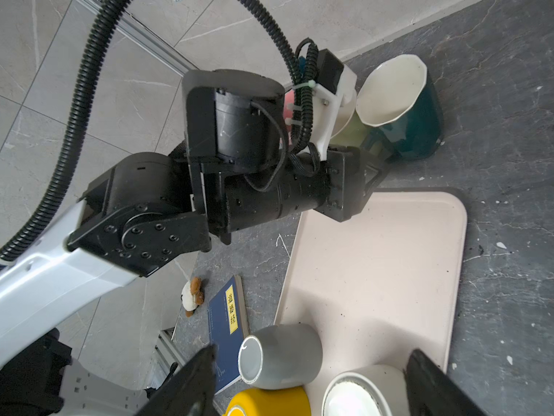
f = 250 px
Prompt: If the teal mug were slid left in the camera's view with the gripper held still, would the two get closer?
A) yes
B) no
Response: A)

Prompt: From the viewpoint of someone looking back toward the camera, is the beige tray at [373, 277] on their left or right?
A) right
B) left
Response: B)

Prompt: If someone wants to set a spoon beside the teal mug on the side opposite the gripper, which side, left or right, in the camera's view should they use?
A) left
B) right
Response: B)

